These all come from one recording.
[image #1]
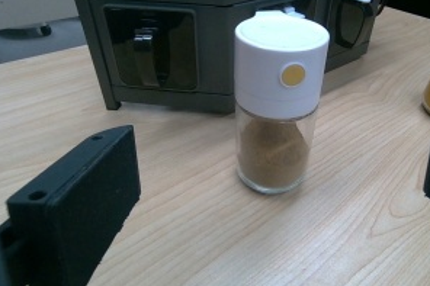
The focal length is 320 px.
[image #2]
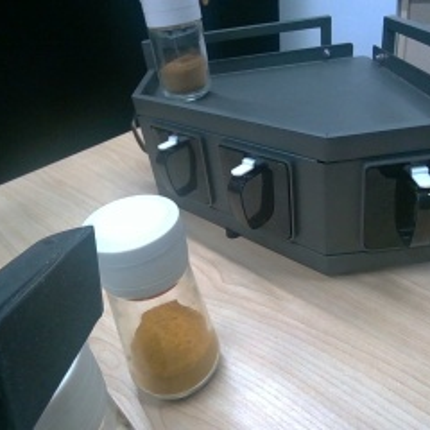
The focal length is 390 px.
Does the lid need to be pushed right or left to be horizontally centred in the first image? left
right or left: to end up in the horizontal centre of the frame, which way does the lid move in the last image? right
